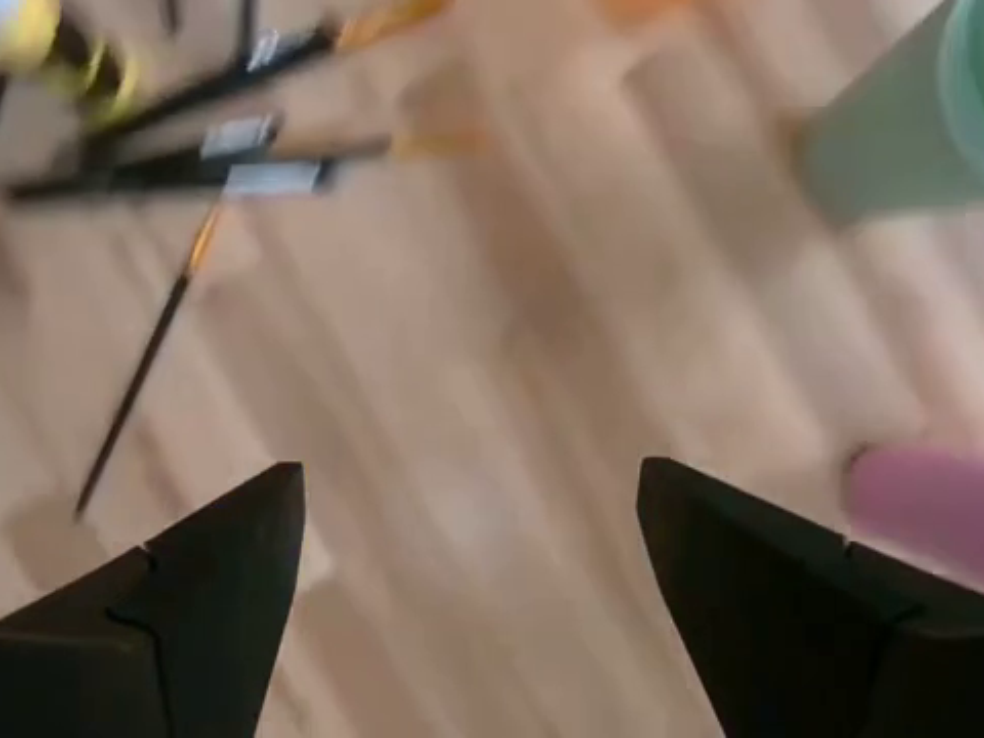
Prompt: Estimate the distance from the fingertips to the light green cup. Use centimetres. Roughly is fine.
Response: 21 centimeters

